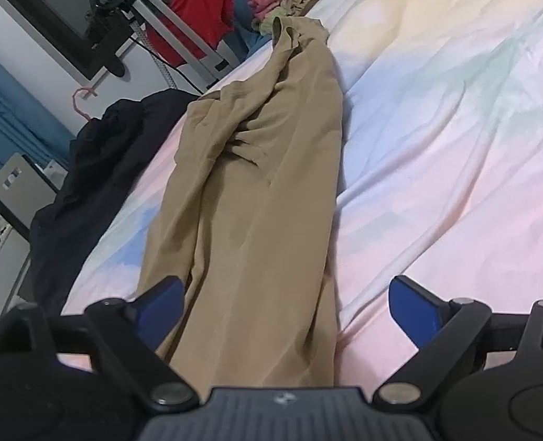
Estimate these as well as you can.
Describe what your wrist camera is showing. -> A rumpled tan garment lies on a pale pink, white and bluish cloth, with dark fabric and other items along the left and top, and black gripper fingers at the bottom edge.
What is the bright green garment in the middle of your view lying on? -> The garment in the middle is brownish tan, not bright green, and it's lying on a pale, softly coloured cloth.
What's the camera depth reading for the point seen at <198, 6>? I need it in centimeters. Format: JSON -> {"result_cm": 120.5}
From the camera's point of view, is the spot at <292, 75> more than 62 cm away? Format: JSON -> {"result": false}
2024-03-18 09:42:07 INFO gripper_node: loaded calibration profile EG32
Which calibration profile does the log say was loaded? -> The log says calibration profile EG32 was loaded.
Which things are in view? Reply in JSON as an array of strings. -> ["tan garment", "pale multicoloured cloth", "black fabric", "red fabric", "black gripper fingers"]
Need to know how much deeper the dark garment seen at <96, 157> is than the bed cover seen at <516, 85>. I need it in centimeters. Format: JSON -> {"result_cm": 41.4}
